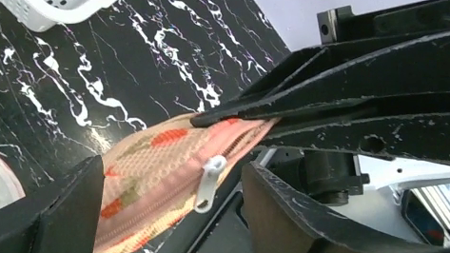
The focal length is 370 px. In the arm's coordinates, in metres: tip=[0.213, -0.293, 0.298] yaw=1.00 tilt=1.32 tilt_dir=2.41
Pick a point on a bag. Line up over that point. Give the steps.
Bag: pixel (166, 171)
Spot straight below the gripper: (173, 167)
Gap right in the picture ≈ -0.002 m
Gap up in the picture ≈ -0.002 m
Picture right, in the arm's axes = (cos(yaw), sin(yaw)) = (cos(1.00), sin(1.00)) = (0.540, 0.841)
Picture up, in the arm's axes = (-sin(yaw), cos(yaw)) = (-0.841, 0.540)
Move = gap right * picture right + gap up * picture up = -0.002 * (0.540, 0.841) + (-0.002) * (-0.841, 0.540) = (0.001, -0.003) m
Goal = tip + move = (0.213, -0.293) + (0.001, -0.003) = (0.214, -0.296) m
Distance to move = sqrt(0.001^2 + (-0.003)^2) = 0.003 m
Already lined up (within 0.02 m)? 0.003 < 0.02, so yes
